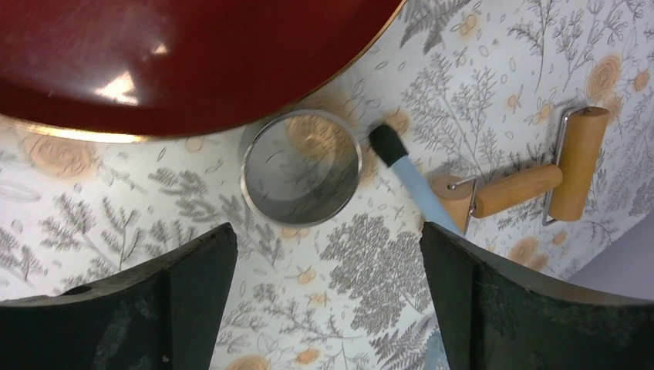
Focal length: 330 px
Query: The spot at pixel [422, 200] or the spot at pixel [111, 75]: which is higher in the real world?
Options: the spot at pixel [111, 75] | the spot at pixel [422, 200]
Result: the spot at pixel [422, 200]
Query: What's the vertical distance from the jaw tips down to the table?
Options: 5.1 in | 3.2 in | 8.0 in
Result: 3.2 in
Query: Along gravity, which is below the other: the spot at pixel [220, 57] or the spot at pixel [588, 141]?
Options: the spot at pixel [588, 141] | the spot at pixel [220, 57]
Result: the spot at pixel [220, 57]
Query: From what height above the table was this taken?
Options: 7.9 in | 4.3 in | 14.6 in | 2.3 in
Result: 7.9 in
